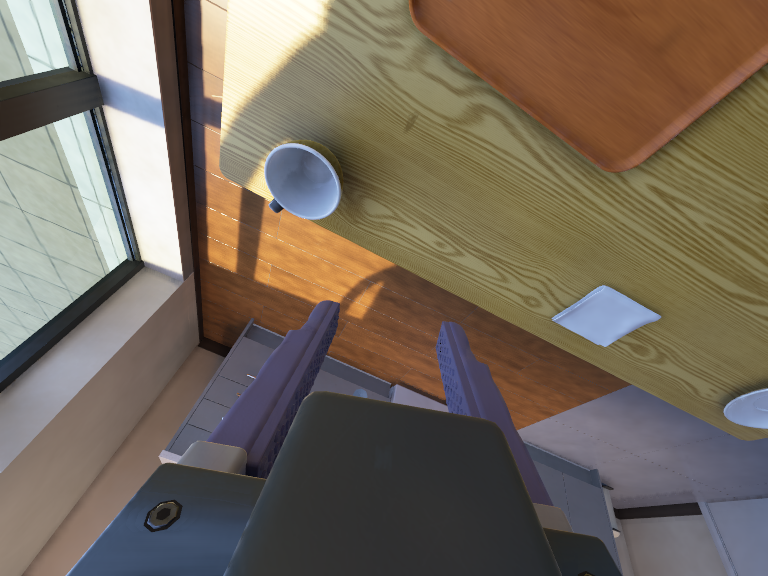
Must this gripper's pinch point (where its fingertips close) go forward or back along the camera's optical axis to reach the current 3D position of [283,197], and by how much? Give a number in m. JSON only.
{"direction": "forward", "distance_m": 0.276}

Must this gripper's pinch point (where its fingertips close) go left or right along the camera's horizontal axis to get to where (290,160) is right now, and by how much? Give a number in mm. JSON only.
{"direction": "left", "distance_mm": 133}

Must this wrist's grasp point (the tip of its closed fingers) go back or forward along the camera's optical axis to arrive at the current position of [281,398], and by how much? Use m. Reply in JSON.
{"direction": "back", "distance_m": 0.076}

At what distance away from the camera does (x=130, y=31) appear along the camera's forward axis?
3.099 feet

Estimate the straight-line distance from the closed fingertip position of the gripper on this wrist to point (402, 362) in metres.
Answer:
2.060

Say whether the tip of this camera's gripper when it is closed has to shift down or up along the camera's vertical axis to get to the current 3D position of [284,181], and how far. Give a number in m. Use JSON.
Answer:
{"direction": "up", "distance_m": 0.171}

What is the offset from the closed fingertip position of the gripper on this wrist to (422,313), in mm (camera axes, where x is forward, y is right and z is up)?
(1598, 214, -123)

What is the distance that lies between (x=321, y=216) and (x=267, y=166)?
9.1cm

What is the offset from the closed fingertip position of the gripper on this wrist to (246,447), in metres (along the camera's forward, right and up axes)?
(-0.095, -0.034, -0.017)

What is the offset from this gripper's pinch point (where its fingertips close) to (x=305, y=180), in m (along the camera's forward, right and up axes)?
(0.296, -0.118, 0.179)

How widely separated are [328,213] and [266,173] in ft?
0.304

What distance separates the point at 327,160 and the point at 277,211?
0.401 feet

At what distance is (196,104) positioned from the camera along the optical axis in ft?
3.944

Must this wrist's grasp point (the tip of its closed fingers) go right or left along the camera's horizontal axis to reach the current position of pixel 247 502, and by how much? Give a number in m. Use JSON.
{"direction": "left", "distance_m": 0.025}

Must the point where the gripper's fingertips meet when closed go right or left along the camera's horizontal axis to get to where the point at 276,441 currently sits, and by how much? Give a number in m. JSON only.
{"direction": "left", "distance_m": 0.030}

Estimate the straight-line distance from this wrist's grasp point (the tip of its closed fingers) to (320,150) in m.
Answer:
0.298

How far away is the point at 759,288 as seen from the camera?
0.442 m

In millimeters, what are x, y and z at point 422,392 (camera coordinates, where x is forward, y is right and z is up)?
(2398, 294, -798)

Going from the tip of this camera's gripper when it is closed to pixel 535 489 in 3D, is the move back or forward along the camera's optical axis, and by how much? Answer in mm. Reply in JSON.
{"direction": "back", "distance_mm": 92}

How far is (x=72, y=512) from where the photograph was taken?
170.7 centimetres
